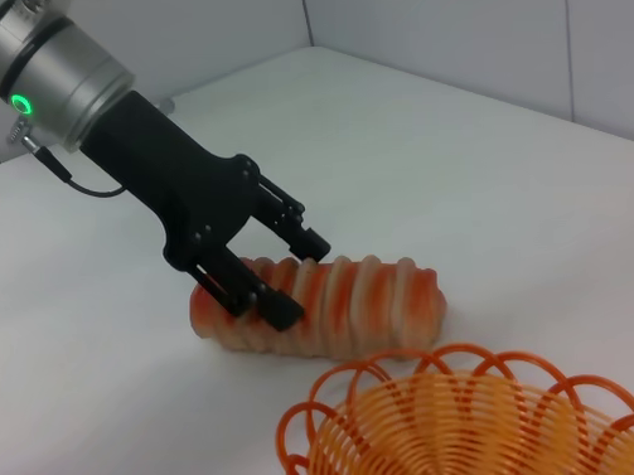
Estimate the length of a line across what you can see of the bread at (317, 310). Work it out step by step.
Physical span: about 5.4 cm
Edge pixels: (316, 263), (319, 357)
Span in the image = sqrt((319 - 316)^2 + (357 - 263)^2) = 94 px
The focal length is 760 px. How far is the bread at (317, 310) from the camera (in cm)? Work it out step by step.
Distance = focal length * physical span / span in the image = 760 * 5.4 / 94 = 43.7 cm
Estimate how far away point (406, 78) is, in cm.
78.8
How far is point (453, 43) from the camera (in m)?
0.716
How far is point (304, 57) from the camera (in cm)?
94.7
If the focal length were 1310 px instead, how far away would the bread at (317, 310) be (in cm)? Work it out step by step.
Distance = focal length * physical span / span in the image = 1310 * 5.4 / 94 = 75.3 cm
